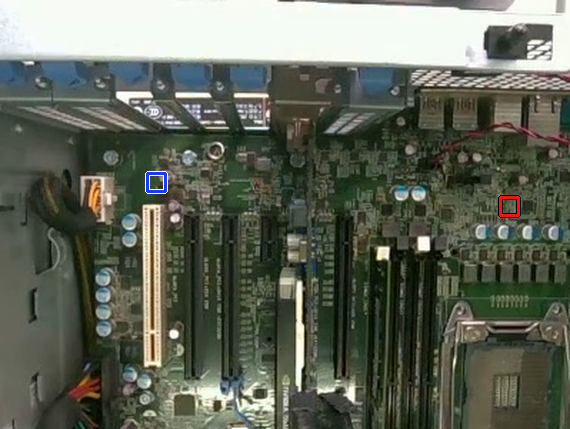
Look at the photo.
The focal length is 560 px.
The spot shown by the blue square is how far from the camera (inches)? 12.0
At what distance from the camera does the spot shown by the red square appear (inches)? 12.2
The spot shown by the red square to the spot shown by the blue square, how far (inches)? 7.7
